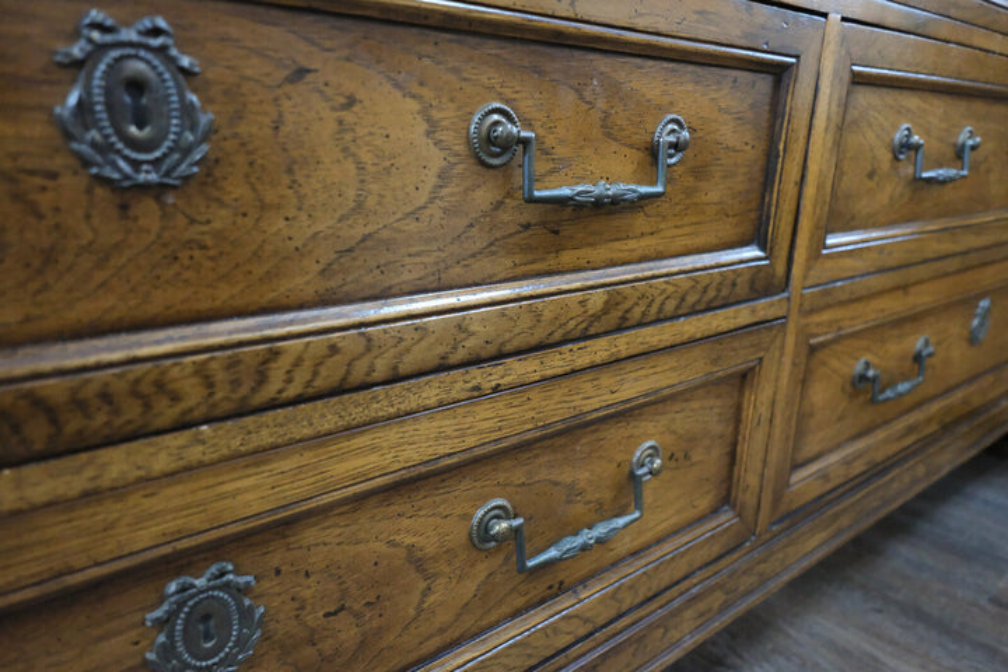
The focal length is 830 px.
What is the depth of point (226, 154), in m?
0.353
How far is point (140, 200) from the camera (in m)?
0.341
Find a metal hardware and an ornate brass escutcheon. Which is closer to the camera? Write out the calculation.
Metal hardware: at (508, 136), depth ≈ 41.9 cm
Ornate brass escutcheon: at (132, 104), depth ≈ 32.9 cm
Compare the depths: 32.9 < 41.9
Answer: ornate brass escutcheon
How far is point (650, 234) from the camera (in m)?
0.503
